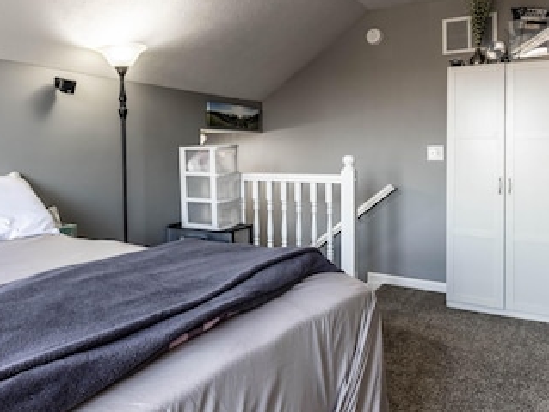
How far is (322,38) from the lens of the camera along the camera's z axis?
443 cm

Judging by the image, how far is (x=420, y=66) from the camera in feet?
14.1

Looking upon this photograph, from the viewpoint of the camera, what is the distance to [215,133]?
4479 mm

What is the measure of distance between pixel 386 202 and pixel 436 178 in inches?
17.2

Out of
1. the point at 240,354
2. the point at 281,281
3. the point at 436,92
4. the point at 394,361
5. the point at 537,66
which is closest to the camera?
the point at 240,354

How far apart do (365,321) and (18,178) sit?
74.2 inches

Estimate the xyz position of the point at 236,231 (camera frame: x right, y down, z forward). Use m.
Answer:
(-0.28, 0.17, 3.66)

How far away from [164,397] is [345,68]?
13.2 feet

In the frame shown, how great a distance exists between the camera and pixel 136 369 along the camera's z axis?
100 centimetres

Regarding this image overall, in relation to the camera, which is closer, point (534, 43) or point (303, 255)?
point (303, 255)

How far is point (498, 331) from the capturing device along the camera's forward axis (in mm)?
3481

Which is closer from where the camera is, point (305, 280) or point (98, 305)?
point (98, 305)

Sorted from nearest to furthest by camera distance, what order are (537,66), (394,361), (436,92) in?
(394,361) → (537,66) → (436,92)

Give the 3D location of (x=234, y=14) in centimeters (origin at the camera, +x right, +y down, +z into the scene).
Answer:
(-27, -126, 335)

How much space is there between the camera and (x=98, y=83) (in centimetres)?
328

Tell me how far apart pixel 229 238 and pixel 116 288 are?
2228mm

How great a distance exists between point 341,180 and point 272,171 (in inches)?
62.6

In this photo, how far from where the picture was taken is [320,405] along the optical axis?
1.44m

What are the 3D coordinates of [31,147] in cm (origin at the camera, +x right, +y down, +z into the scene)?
(-141, -34, 284)

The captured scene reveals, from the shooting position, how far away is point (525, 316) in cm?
376

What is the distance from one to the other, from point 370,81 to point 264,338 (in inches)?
142

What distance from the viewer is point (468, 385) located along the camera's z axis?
107 inches

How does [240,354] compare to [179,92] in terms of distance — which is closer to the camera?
[240,354]
